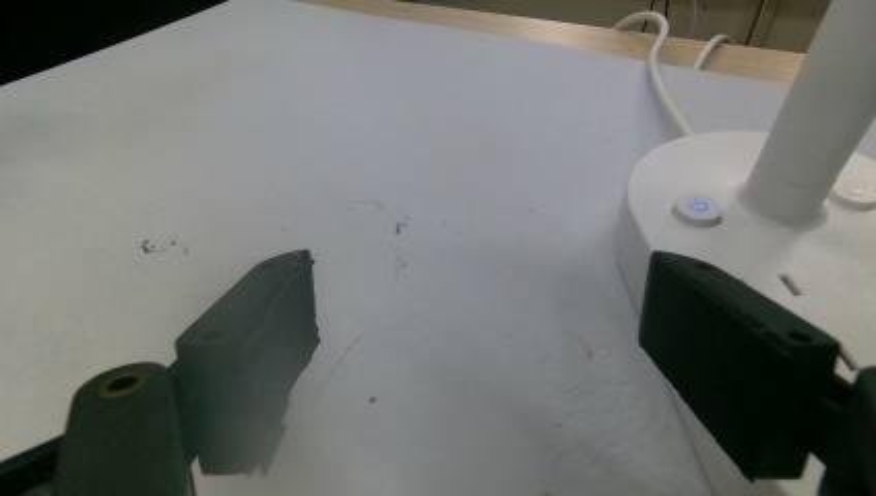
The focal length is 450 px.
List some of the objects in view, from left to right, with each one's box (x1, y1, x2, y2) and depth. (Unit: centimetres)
- white cable: [614, 10, 694, 136]; 27.6 cm
- white desk lamp: [616, 0, 876, 496]; 14.7 cm

